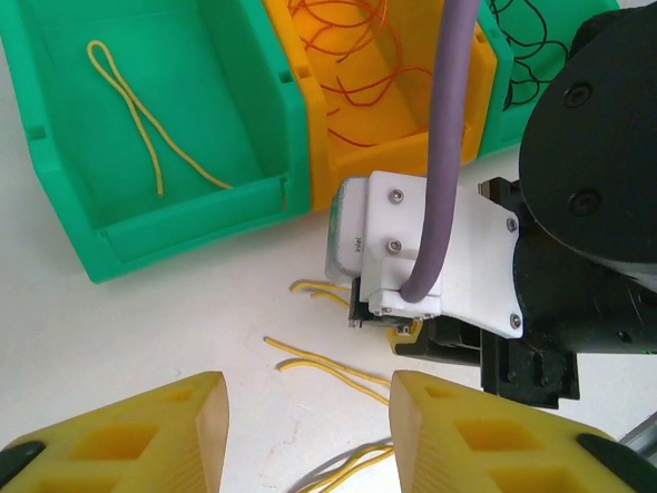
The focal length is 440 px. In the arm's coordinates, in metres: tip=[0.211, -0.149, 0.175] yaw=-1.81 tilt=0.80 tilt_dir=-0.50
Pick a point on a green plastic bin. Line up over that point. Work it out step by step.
Green plastic bin: at (187, 33)
Where the gripper would land: (232, 383)
Offset right in the picture ≈ -0.040 m
Offset up in the picture ≈ 0.221 m
Picture right, in the arm's axes = (cos(yaw), sin(yaw)) = (cos(-1.81), sin(-1.81)) = (-0.237, -0.972)
Picture up, in the arm's axes = (-sin(yaw), cos(yaw)) = (0.972, -0.237)
Move = offset right * picture right + offset up * picture up = -0.040 * (-0.237, -0.972) + 0.221 * (0.972, -0.237) = (0.224, -0.013) m
New position = tip + move = (0.211, -0.149) + (0.224, -0.013) = (0.435, -0.162) m
Length of the move = sqrt(0.224^2 + (-0.013)^2) = 0.224 m
Lined up before moving (within 0.02 m)? 0.224 >= 0.02, so no
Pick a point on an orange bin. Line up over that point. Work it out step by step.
Orange bin: at (383, 8)
Where the gripper would land: (232, 383)
Offset right in the picture ≈ 0.089 m
Offset up in the picture ≈ 0.244 m
Picture right, in the arm's axes = (cos(yaw), sin(yaw)) = (cos(-1.81), sin(-1.81)) = (-0.237, -0.972)
Picture up, in the arm's axes = (-sin(yaw), cos(yaw)) = (0.972, -0.237)
Move = offset right * picture right + offset up * picture up = 0.089 * (-0.237, -0.972) + 0.244 * (0.972, -0.237) = (0.216, -0.144) m
New position = tip + move = (0.211, -0.149) + (0.216, -0.144) = (0.427, -0.293) m
Length of the move = sqrt(0.216^2 + (-0.144)^2) = 0.260 m
Lined up before moving (within 0.02 m)? 0.260 >= 0.02, so no
